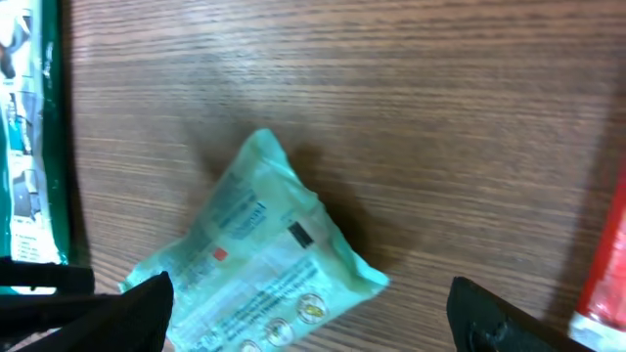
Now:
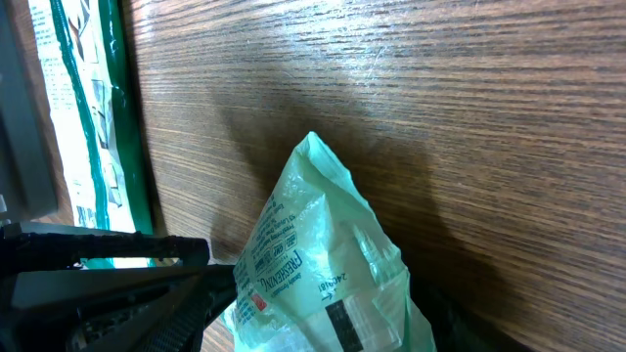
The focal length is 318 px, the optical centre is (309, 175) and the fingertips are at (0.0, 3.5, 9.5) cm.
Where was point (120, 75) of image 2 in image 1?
[53, 90]
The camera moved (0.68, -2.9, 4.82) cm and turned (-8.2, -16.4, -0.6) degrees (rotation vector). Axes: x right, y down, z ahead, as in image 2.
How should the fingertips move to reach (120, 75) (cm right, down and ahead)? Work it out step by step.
Match in image 1: (53, 90)
Lens distortion: small
Without the rotation = (53, 90) rotated by (8.2, 16.4, 0.6) degrees = (171, 55)
Shift in x = 171 − 120 = 51 px
Pixels from centre = 171 − 309 = -138 px
Depth = (focal length × move right − pixels from centre × move ahead) / shift = (318 × 0.68 − (-138) × 4.82) / 51 = (216.24 − (-665.16)) / 51 = 881.4 / 51 = 17.3 cm
Right of the camera = (x − centre x) × depth / focal length = (120 − 309) × 17.3 / 318 = -10.3 cm
Down from the camera = (y − centre y) × depth / focal length = (75 − 175) × 17.3 / 318 = -5.4 cm
Offset = (right, down, depth) − fingertips = (-10.3, -5.4, 17.3) − (0.0, 3.5, 9.5) = (-10.3, -8.9, 7.8) cm
Between the fingers? no
